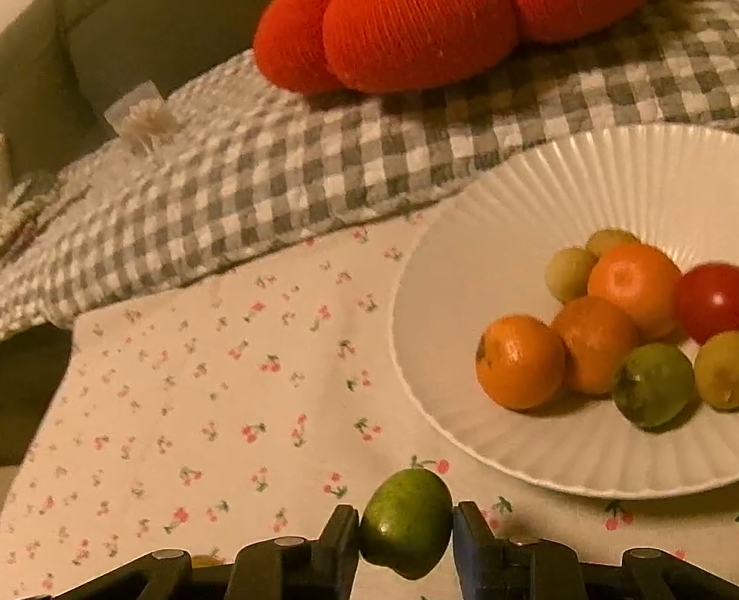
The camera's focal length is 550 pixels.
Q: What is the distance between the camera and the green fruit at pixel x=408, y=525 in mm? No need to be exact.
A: 122
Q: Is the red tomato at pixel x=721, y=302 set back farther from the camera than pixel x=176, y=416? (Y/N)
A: N.
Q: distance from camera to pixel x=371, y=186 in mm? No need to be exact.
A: 370
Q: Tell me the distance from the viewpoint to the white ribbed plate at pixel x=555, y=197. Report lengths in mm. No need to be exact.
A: 275
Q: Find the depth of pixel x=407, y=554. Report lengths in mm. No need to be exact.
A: 120
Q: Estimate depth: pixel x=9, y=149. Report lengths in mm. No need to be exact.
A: 1036
